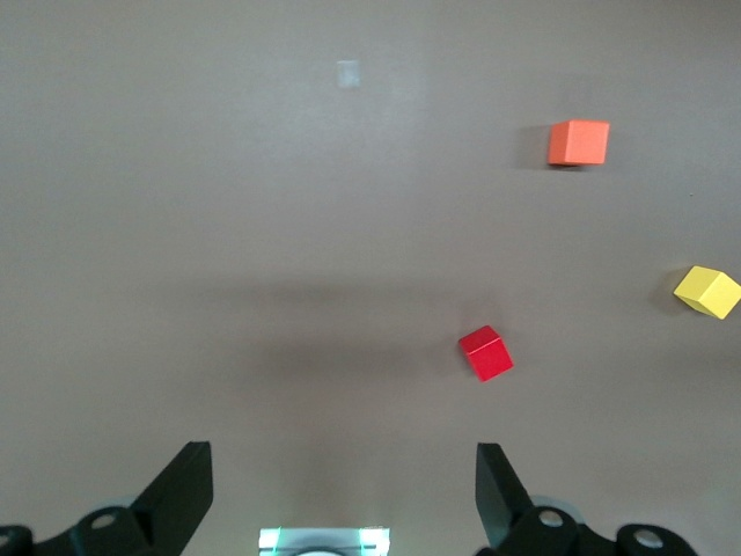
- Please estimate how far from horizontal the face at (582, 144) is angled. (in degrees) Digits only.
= 2
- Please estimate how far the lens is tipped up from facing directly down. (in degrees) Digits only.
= 14
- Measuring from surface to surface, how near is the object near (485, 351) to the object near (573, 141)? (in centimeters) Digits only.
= 22.3
